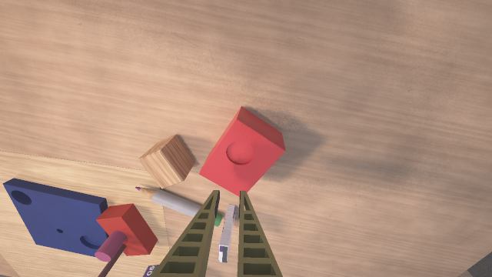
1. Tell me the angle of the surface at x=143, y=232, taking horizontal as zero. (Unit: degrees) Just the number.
90
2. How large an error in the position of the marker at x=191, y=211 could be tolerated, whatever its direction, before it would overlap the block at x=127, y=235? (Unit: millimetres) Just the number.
46
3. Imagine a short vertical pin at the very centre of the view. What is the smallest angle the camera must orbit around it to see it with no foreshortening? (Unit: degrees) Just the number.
63
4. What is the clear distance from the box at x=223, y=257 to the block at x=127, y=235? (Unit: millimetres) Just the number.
141
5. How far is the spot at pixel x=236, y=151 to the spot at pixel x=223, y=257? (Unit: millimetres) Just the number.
140
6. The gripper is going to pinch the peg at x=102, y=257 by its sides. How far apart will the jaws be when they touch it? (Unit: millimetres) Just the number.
23
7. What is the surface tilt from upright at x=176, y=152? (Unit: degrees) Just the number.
0
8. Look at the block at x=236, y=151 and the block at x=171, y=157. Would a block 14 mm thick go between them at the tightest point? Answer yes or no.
yes
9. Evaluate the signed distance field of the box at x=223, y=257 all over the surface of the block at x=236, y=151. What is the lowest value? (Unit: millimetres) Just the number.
56
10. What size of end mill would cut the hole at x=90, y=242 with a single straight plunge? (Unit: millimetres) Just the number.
38
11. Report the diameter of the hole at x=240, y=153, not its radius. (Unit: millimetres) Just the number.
28
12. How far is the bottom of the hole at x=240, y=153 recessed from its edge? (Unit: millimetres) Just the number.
3
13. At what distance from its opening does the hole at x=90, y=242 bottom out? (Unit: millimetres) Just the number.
6
